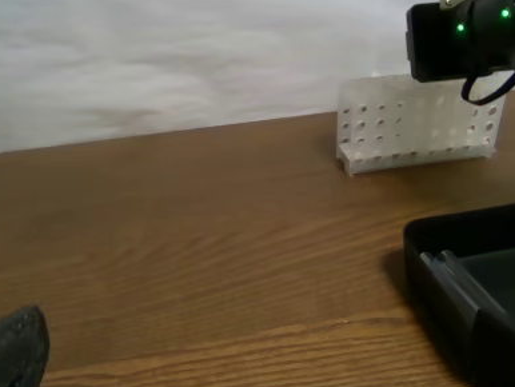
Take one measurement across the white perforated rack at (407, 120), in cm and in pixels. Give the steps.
True size ≈ 18.8 cm
Edges: (337, 129), (500, 108)
Apparent size = sqrt((500 - 337)^2 + (129 - 108)^2) = 164 px
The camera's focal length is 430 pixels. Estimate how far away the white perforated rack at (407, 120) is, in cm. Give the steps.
Distance from the camera = focal length * true size / apparent size = 430 * 18.8 / 164 = 49.3 cm
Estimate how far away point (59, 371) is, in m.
0.291
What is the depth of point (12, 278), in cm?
37.5
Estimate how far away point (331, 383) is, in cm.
27.1
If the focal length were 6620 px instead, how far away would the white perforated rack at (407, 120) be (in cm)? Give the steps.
Distance from the camera = focal length * true size / apparent size = 6620 * 18.8 / 164 = 758.9 cm
